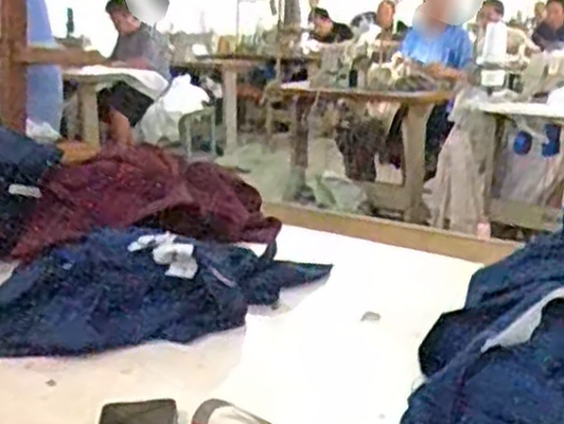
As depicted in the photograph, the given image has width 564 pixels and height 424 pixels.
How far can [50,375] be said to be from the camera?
0.933 metres

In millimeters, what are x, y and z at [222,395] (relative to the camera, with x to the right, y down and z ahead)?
(-66, 201, 880)

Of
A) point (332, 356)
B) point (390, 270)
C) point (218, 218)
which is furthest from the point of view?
point (218, 218)

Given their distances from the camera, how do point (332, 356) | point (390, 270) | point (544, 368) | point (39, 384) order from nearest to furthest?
point (544, 368) → point (39, 384) → point (332, 356) → point (390, 270)

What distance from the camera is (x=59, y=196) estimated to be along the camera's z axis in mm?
1250

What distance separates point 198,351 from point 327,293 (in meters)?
0.269

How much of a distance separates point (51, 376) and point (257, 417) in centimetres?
25.6

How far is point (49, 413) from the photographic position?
83.0 centimetres

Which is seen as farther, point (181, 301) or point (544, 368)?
point (181, 301)

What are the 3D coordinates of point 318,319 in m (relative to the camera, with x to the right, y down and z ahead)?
(0.051, 0.150, 1.119)

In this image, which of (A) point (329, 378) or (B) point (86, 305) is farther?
(B) point (86, 305)

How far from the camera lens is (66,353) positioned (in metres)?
1.011

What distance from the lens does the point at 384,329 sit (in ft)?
3.579

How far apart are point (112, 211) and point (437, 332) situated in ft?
1.797

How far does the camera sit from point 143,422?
0.798 meters

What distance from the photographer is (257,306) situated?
1.129 m

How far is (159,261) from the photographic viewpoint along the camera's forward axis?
110.2 cm

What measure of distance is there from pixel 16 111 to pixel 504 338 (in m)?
1.576

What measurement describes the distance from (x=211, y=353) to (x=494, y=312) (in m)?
0.354

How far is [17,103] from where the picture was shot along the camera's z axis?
6.724 ft

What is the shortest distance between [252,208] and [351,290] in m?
0.400

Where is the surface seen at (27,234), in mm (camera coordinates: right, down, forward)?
(-369, 34, 1187)

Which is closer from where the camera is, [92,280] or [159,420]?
[159,420]
